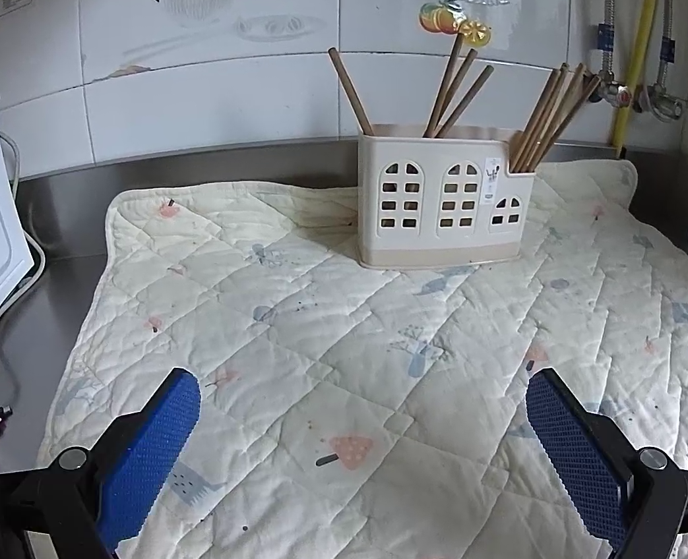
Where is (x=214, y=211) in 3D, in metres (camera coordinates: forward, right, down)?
(0.472, -0.158, -0.081)

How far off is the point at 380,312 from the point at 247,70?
320 mm

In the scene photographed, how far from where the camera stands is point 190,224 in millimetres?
471

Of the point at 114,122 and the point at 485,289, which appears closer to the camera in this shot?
the point at 485,289

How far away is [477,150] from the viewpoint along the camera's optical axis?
368 millimetres

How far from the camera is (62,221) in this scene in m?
0.469

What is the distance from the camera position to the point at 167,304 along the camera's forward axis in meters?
0.378

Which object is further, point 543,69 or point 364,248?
point 543,69

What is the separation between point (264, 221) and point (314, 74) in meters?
0.189

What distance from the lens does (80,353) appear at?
0.314m

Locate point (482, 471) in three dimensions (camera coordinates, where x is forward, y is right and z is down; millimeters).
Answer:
(225, 85, 122)

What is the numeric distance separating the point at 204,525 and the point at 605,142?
0.709 m

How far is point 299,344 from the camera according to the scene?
1.089 feet

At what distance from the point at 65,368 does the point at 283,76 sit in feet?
1.292

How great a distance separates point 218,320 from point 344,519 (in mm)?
215

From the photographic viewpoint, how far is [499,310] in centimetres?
36.5

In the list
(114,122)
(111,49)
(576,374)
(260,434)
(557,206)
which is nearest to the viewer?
(260,434)

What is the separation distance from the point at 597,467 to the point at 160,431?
0.337 ft

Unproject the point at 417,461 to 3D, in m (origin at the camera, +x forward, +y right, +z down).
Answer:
(0.236, 0.045, 0.115)

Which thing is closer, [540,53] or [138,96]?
[138,96]

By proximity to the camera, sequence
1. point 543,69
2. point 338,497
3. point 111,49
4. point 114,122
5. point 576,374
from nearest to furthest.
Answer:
point 338,497 < point 576,374 < point 111,49 < point 114,122 < point 543,69

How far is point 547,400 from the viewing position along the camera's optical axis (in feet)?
0.326

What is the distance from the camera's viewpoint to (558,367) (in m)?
0.295
